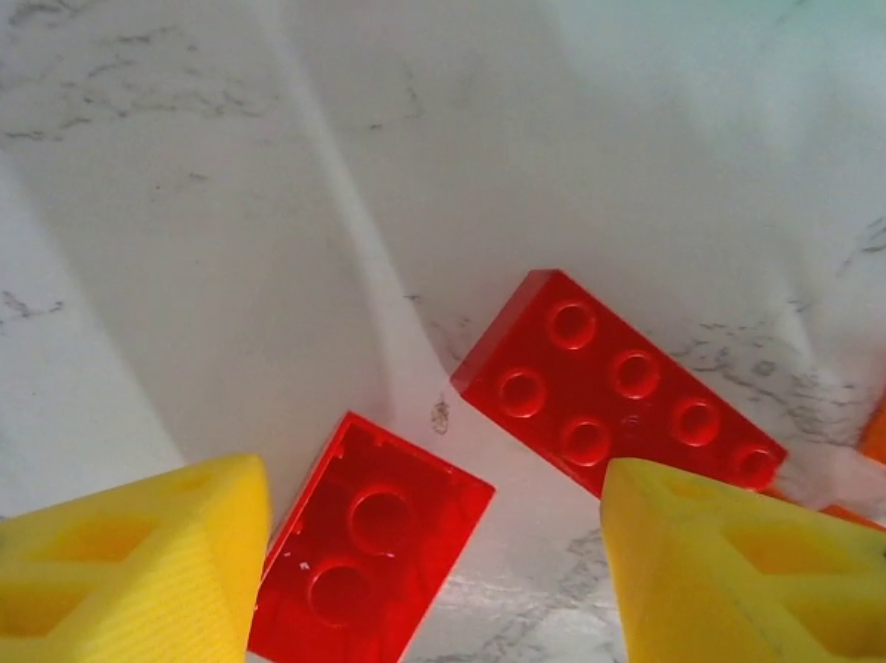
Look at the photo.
Input: Which way, right or left, should the view swing so the shot moves off the long red brick at (618, 391) and onto the small red brick at (366, 552)?
(A) left (B) right
Output: (A)
Input: Turning the picture 90 degrees clockwise into portrait, which half would hold the long red brick at (618, 391), the bottom or top?
(A) top (B) bottom
Output: (B)
